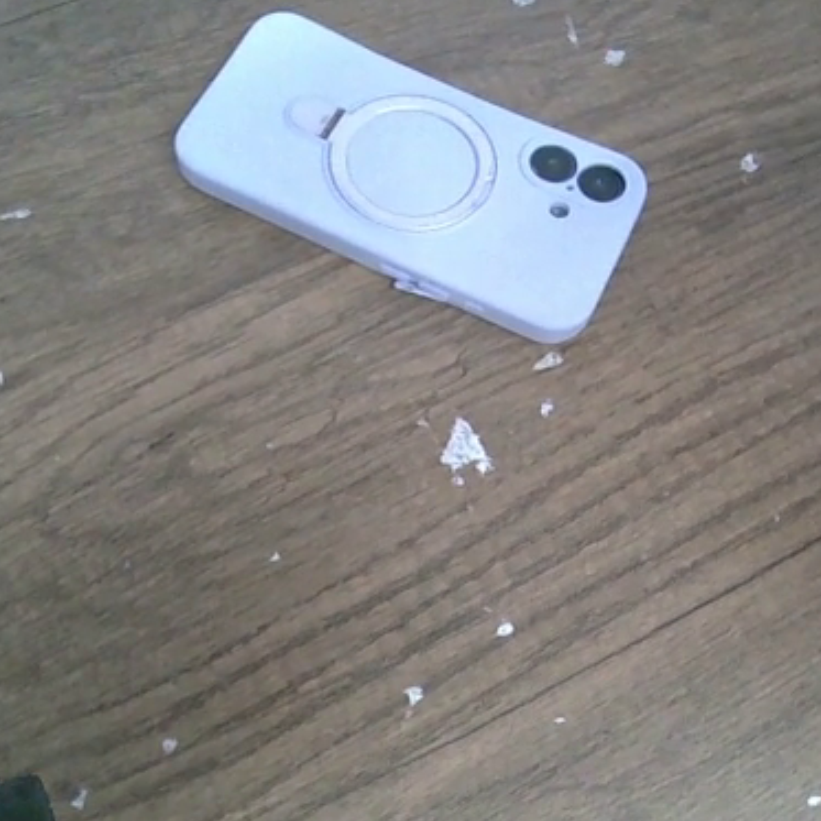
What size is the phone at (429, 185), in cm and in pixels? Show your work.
Real size ≈ 15.0 cm
Endpoints: (207, 90), (615, 266)
Size in the image = √((615 - 207)² + (266 - 90)²) = 444 px
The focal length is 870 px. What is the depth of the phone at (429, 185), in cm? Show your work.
Distance = focal length · real size / size in the image = 870 · 15.0 / 444 = 29.4 cm
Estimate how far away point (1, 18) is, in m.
0.307
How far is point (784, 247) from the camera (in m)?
0.309
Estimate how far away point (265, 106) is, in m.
0.290
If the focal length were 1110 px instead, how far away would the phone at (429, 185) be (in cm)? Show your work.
Distance = focal length · real size / size in the image = 1110 · 15.0 / 444 = 37.5 cm
